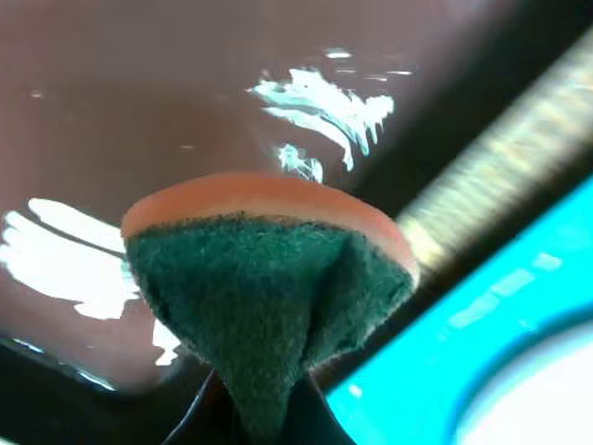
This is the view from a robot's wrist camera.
viewer distance to point (104, 216) = 15.0 cm.
viewer distance to point (174, 176) = 14.9 cm.
viewer distance to point (137, 408) = 17.8 cm.
viewer distance to point (575, 371) = 22.9 cm.
